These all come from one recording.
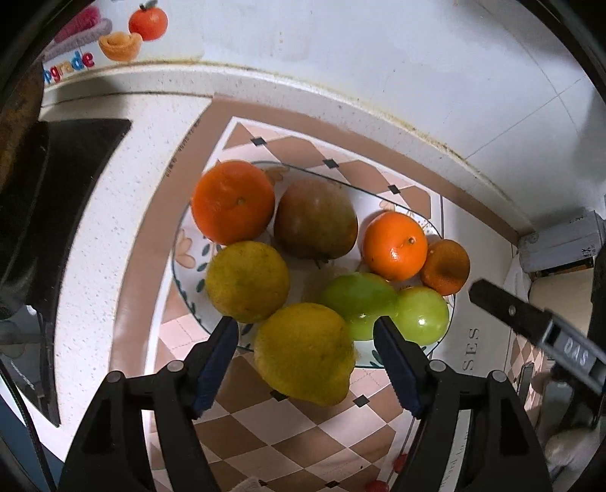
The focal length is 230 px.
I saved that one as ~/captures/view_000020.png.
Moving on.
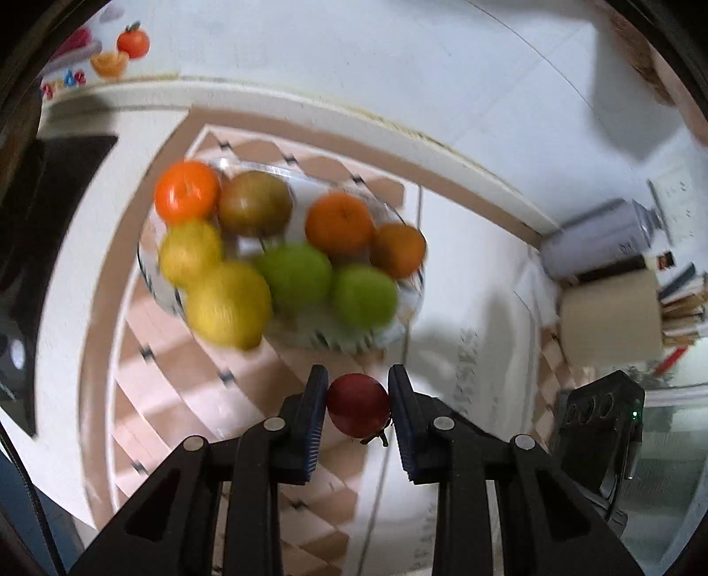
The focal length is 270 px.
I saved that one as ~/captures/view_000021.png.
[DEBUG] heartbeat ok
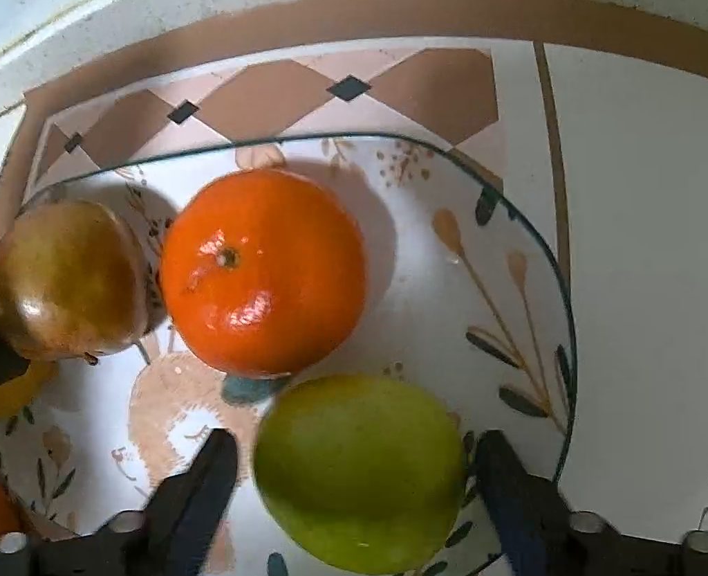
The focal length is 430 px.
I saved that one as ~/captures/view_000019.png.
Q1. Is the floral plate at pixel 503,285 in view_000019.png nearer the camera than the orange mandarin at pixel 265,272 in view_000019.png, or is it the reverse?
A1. orange mandarin

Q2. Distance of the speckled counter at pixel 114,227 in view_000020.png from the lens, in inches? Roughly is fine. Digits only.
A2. 7

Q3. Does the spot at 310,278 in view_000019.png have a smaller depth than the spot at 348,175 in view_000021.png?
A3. yes

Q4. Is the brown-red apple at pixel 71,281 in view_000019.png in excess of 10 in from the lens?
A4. no

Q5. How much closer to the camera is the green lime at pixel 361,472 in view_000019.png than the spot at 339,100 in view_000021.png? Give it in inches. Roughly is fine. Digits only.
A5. 7

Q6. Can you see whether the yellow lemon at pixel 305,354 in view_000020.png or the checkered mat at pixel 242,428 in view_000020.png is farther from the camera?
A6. checkered mat

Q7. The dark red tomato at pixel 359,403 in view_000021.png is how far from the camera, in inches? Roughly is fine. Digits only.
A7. 4

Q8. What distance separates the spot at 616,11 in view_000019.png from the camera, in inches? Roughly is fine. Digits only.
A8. 6

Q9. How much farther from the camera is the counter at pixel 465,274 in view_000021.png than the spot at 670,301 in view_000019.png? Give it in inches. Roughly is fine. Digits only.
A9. 8

